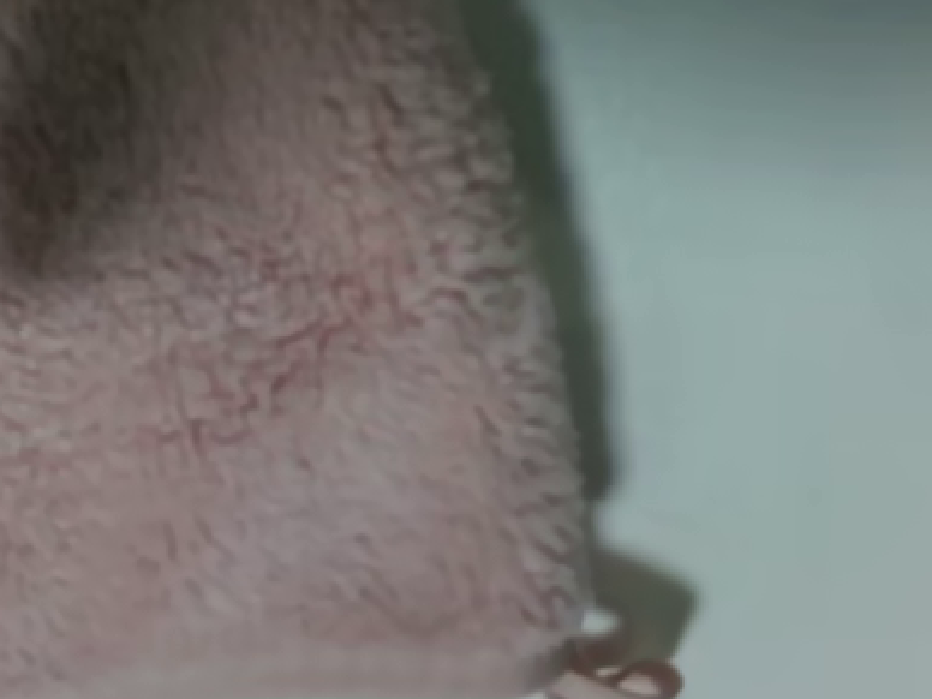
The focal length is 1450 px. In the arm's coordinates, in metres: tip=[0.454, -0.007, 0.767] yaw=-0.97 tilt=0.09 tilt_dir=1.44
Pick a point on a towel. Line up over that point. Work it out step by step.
Towel: pixel (49, 140)
Going straight down, the gripper lands at: (426, 377)
Gap right in the image ~ -0.037 m
Gap up in the image ~ 0.024 m
Image right, in the arm's axes = (cos(yaw), sin(yaw)) = (cos(-0.97), sin(-0.97)) = (0.565, -0.825)
Image up, in the arm's axes = (-sin(yaw), cos(yaw)) = (0.825, 0.565)
Move = gap right * image right + gap up * image up = -0.037 * (0.565, -0.825) + 0.024 * (0.825, 0.565) = (-0.001, 0.044) m
New position = tip + move = (0.454, -0.007) + (-0.001, 0.044) = (0.453, 0.037) m
Distance to move = sqrt((-0.001)**2 + 0.044**2) = 0.044 m
Lined up before the move (within 0.02 m)? 0.044 >= 0.02, so no
